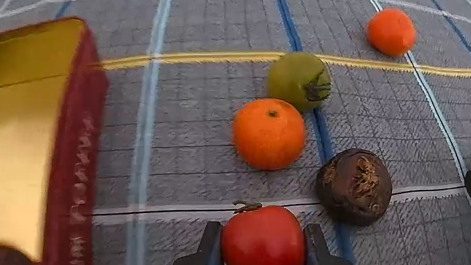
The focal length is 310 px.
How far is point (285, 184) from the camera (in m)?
0.16
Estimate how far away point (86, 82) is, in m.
0.14
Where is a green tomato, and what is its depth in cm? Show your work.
Position in the image: (299, 80)
Edge pixels: (269, 65), (329, 94)
Apparent span = sqrt((329 - 269)^2 + (94 - 65)^2) = 67 px
Physical span ≈ 3.8 cm
Depth = focal length * physical span / apparent span = 310 * 3.8 / 67 = 17.6 cm
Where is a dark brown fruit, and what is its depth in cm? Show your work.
Position in the image: (354, 178)
Edge pixels: (334, 156), (377, 221)
Apparent span = sqrt((377 - 334)^2 + (221 - 156)^2) = 78 px
Physical span ≈ 3.9 cm
Depth = focal length * physical span / apparent span = 310 * 3.9 / 78 = 15.5 cm
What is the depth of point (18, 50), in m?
0.15
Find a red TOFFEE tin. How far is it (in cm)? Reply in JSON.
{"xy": [74, 162], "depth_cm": 12.1}
